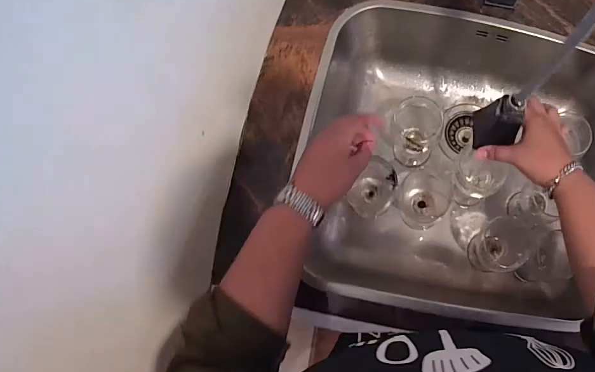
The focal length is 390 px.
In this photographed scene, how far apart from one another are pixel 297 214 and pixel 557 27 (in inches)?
18.53

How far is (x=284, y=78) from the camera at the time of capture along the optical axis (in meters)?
0.548

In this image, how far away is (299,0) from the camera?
57.0 centimetres

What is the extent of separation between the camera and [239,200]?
1.739ft

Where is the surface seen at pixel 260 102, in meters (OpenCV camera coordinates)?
(-0.056, -0.119, 0.551)

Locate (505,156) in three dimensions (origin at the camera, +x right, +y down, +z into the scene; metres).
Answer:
(0.235, -0.038, 0.399)

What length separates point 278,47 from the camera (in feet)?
1.837

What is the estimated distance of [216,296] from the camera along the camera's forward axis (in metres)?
0.363

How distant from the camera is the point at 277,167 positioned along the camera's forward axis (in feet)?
1.712

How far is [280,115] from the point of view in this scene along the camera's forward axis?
53.6 cm

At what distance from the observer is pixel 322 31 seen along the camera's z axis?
547 mm

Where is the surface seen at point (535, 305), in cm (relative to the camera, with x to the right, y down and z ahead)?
(34.3, 17.6, 47.5)

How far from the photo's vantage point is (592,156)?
49.0 cm
